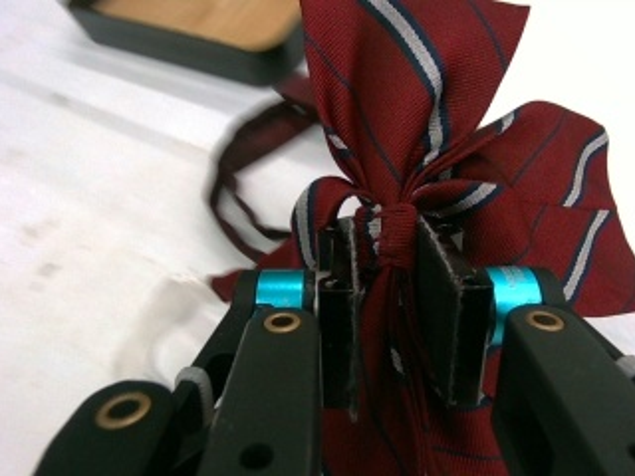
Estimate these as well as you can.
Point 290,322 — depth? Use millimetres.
About 70 mm.

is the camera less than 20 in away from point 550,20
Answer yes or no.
Yes.

